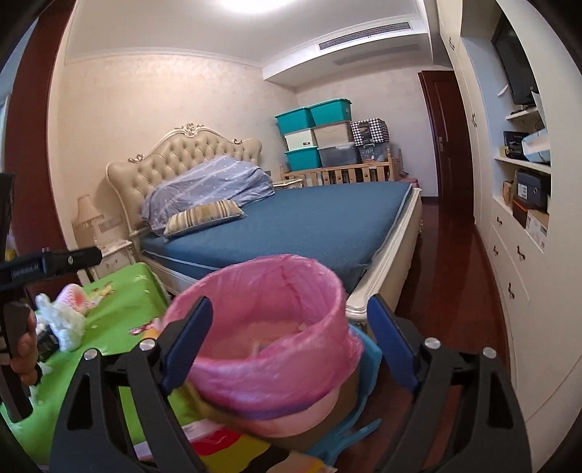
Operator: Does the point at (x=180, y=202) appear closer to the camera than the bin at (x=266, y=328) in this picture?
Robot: no
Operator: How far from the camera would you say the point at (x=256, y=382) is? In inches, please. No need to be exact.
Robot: Maybe 6in.
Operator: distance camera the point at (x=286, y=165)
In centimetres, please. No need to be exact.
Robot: 359cm from the camera.
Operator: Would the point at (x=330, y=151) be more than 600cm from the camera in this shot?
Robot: no
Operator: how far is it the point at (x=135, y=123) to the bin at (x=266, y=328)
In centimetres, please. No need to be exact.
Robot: Roughly 246cm.
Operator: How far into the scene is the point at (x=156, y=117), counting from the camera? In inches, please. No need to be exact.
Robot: 73in, roughly.
